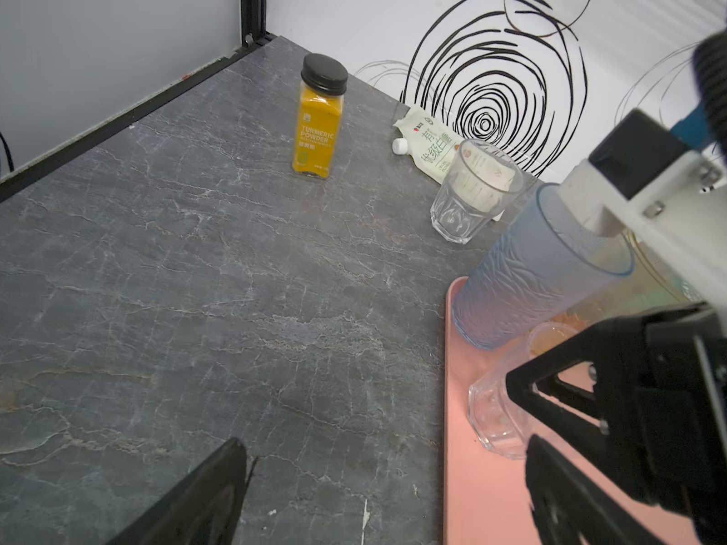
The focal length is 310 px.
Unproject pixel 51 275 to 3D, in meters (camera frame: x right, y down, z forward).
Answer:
(-0.217, 0.002, 0.232)

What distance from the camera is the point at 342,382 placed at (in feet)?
0.808

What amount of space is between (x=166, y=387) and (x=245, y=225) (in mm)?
144

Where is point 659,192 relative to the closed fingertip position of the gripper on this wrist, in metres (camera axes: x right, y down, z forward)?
(0.113, -0.082, 0.021)

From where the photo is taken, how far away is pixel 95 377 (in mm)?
206

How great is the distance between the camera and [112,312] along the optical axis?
22.9cm

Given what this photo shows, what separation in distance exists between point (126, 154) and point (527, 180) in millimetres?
563

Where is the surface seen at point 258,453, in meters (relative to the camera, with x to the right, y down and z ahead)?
(-0.069, 0.112, 0.206)

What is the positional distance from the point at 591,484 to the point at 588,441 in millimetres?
86

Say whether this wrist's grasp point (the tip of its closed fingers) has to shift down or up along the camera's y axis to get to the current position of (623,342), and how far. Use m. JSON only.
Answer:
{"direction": "up", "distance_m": 0.026}

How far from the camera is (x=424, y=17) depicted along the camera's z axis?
1.617 ft

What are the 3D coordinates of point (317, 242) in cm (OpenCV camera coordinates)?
(-4.6, -2.8, 31.5)

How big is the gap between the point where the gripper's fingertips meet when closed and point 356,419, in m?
0.151

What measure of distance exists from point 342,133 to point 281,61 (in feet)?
0.545

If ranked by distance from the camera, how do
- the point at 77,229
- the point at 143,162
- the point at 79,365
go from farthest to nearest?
the point at 143,162
the point at 77,229
the point at 79,365

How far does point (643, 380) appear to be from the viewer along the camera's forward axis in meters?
0.103

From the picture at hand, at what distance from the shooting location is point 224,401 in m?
0.217

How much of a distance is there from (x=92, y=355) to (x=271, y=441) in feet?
0.416

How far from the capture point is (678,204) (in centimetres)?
11.3

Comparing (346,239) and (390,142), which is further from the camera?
(390,142)

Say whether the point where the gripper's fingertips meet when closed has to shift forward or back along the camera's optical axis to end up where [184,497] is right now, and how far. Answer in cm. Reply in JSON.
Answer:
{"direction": "back", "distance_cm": 2.2}

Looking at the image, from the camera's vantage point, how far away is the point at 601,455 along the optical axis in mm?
124

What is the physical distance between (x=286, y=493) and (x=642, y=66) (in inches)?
27.01

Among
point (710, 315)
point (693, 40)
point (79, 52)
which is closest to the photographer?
point (710, 315)

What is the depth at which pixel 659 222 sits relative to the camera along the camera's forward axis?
0.385ft

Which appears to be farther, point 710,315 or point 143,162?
point 143,162

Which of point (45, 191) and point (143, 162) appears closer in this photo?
point (45, 191)
